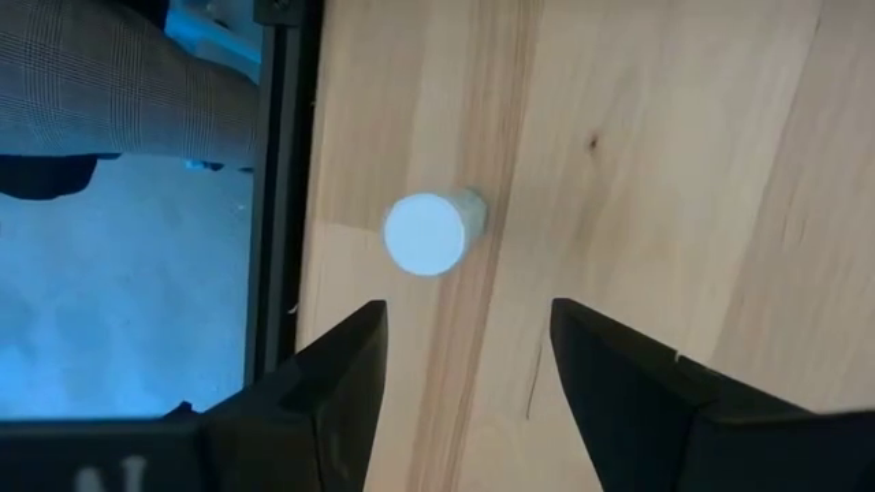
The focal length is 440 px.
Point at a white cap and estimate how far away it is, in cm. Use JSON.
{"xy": [427, 231], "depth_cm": 13.6}
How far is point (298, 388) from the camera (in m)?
0.063
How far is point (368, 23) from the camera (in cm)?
19.5
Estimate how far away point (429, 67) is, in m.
0.190
